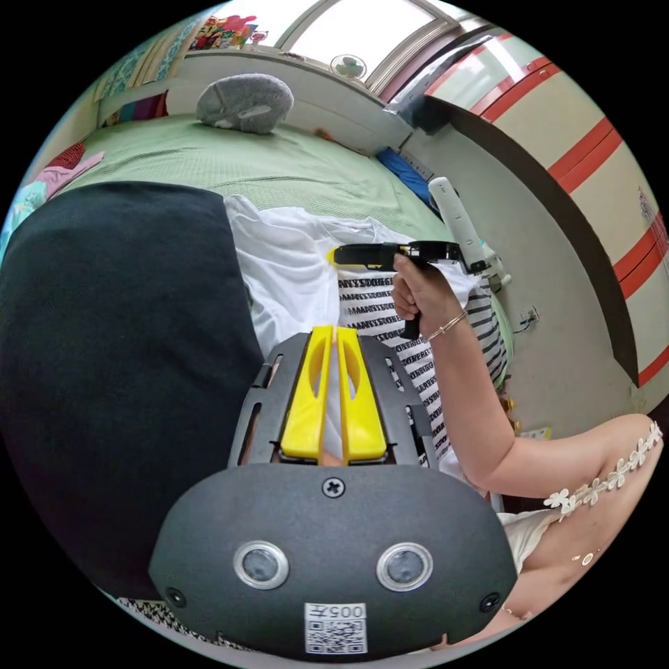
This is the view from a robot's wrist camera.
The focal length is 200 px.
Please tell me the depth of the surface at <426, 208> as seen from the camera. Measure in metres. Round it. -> In this image, the depth of the surface at <426, 208> is roughly 1.15 m.
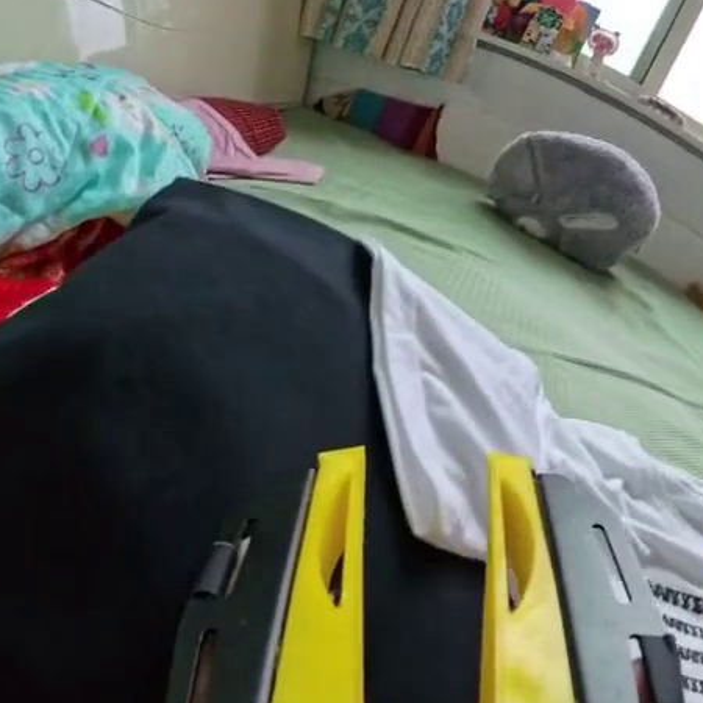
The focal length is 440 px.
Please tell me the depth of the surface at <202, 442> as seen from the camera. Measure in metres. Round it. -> In this image, the depth of the surface at <202, 442> is roughly 0.19 m.
